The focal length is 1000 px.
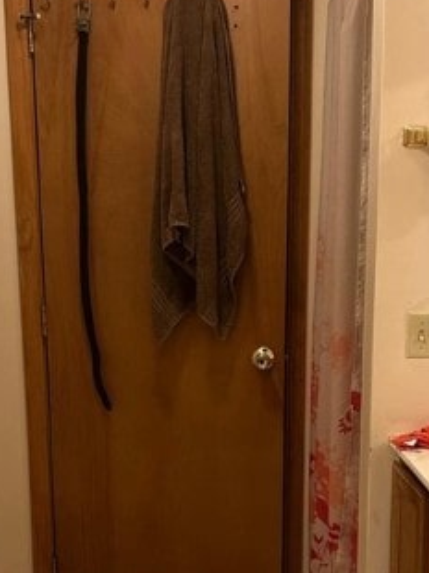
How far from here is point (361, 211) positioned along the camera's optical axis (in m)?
2.85

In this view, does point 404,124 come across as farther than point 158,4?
No

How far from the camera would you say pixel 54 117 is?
3051mm

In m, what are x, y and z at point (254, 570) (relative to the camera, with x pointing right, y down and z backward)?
(0.13, 0.92, -3.16)

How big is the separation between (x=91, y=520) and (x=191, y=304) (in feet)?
2.55

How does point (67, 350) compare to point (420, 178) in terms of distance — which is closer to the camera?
point (420, 178)

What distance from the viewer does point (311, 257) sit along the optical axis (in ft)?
10.2

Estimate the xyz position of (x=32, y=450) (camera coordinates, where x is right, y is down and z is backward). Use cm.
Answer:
(-58, 52, -313)

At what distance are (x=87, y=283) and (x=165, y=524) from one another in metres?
0.81

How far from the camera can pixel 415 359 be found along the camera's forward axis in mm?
2542

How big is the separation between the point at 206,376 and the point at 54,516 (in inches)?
26.8

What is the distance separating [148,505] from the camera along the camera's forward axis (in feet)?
10.3

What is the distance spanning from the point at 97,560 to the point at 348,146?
4.99ft

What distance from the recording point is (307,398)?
3.13 m

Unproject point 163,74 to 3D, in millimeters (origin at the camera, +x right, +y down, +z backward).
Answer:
(-147, -607, -3005)

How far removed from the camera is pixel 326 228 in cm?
296

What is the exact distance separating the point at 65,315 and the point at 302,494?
3.13 ft

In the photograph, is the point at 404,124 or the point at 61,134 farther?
the point at 61,134

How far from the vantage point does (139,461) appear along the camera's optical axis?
10.3 ft

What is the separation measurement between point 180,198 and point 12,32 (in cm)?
69

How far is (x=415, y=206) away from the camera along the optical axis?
252 cm
